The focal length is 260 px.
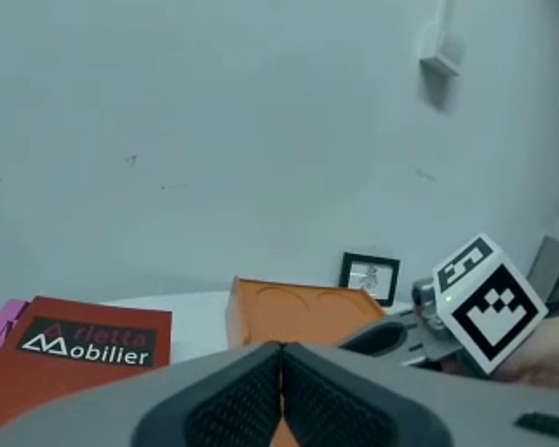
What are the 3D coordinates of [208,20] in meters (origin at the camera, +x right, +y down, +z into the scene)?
(-0.110, -0.318, 0.339)

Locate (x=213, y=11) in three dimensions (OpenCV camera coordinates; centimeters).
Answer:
(-10.2, -33.3, 33.5)

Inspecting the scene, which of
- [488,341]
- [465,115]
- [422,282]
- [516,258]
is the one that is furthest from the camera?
[516,258]

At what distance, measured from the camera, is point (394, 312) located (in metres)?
0.584

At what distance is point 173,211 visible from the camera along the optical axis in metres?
0.429

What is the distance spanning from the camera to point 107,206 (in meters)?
0.391

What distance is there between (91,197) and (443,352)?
0.502 m

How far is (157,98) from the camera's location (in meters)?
0.361

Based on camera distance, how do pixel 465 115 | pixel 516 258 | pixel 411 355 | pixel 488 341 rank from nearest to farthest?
pixel 488 341, pixel 411 355, pixel 465 115, pixel 516 258

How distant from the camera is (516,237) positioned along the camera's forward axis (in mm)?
799

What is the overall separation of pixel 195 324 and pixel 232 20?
490 millimetres

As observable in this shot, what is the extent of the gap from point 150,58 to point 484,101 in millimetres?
762

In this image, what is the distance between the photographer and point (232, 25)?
352mm

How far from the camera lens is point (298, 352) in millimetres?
99

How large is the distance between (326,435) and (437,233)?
0.694 m

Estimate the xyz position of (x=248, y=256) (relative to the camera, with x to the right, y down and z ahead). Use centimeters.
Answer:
(-6.0, 6.4, 49.9)

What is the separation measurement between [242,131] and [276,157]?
73mm

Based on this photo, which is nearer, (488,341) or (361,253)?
(488,341)

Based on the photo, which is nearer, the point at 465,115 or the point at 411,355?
the point at 411,355

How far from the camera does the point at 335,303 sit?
16.85 inches

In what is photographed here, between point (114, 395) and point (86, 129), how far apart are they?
1.401ft

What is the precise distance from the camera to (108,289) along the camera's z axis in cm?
43.7

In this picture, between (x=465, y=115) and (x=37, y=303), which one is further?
(x=465, y=115)
